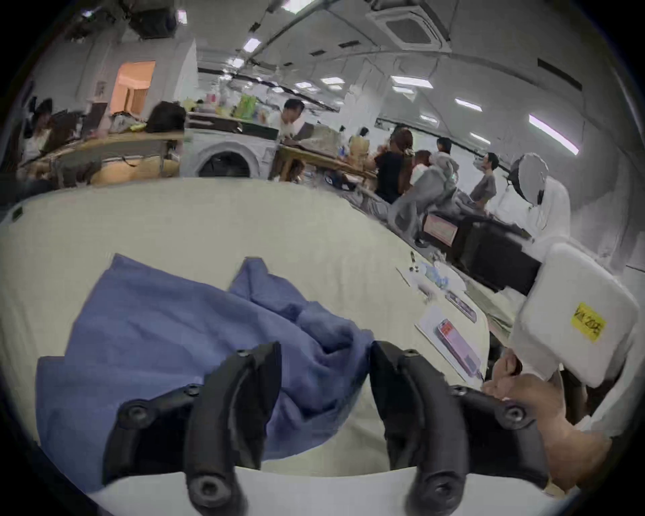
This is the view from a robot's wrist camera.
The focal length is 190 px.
From the lens, point (455, 176) is about 41 inches away.
Seen from the camera, point (455, 331) lies at a depth of 16 inches.
Looking through the camera, point (275, 202) is about 27 inches away.
The camera's distance to point (211, 312) comes out to 9 inches.
Point (390, 172) sits 55 inches from the camera.
Along the camera's viewing axis, point (445, 283) is 25 inches out.
The estimated distance from point (257, 108) to point (455, 176) is 54 inches.
